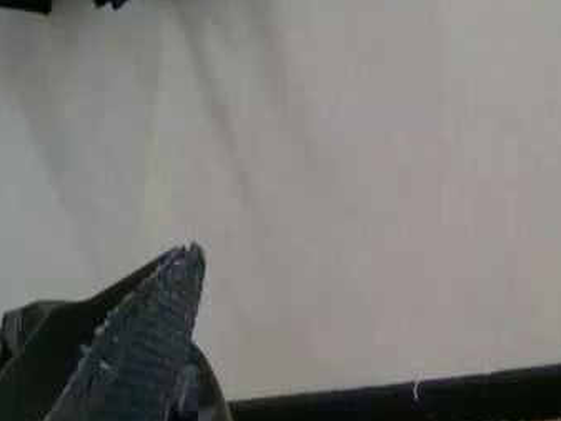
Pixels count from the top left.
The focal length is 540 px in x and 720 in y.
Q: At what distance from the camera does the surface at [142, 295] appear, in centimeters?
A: About 10.1 centimeters.
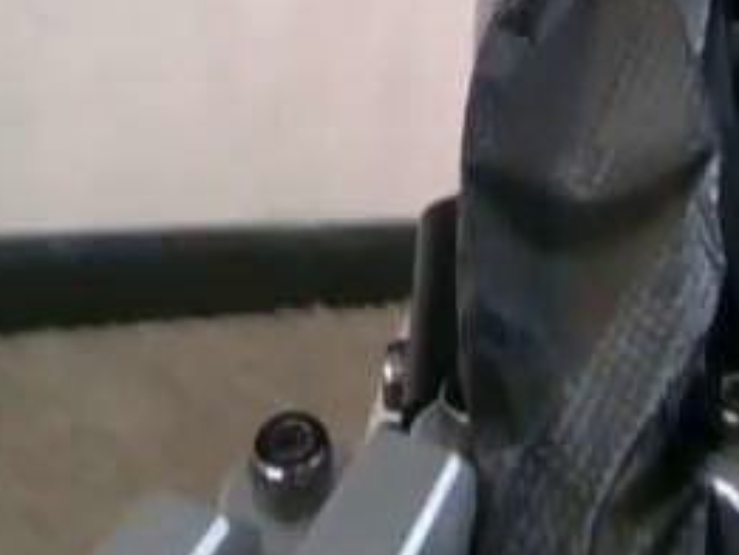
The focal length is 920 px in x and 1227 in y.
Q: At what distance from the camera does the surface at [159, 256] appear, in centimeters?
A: About 50.6 centimeters.
